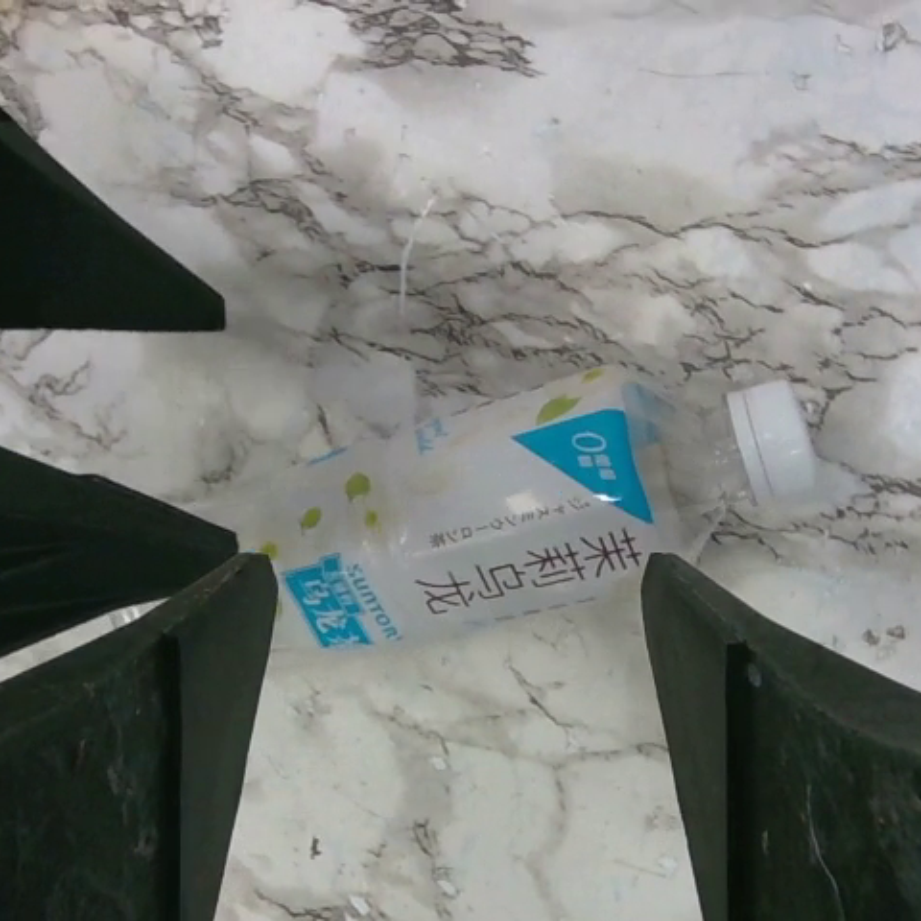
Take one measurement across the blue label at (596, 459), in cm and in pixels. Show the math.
Physical size ~ 2.0 cm
Opposite edges: (579, 484), (626, 416)
Size in the image = sqrt((626 - 579)**2 + (484 - 416)**2) = 83 px
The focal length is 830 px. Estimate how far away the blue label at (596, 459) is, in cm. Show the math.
Depth = focal length * physical size / size in the image = 830 * 2.0 / 83 = 20.0 cm
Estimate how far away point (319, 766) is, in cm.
30.9
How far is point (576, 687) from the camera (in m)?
0.273
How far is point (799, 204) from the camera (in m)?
0.240
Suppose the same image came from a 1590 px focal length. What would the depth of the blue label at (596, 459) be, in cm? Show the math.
Depth = focal length * physical size / size in the image = 1590 * 2.0 / 83 = 38.3 cm
